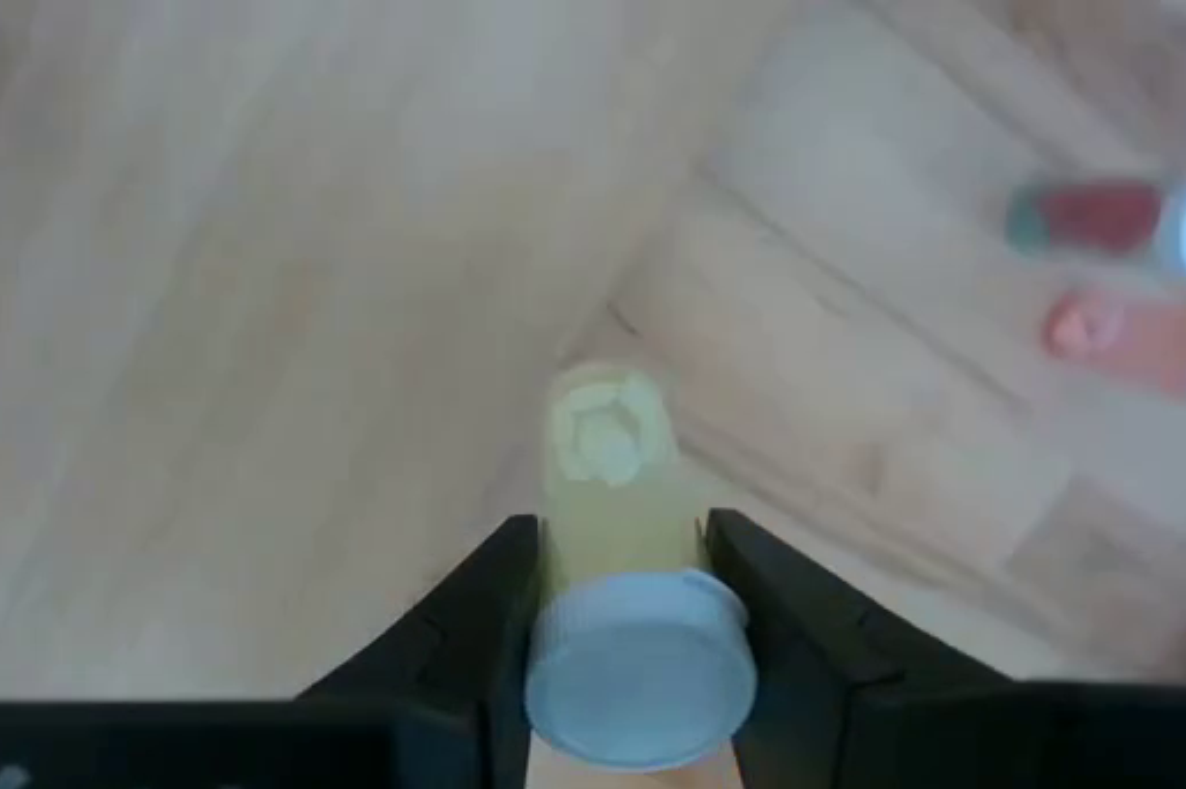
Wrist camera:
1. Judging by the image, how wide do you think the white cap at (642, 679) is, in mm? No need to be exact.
24 mm
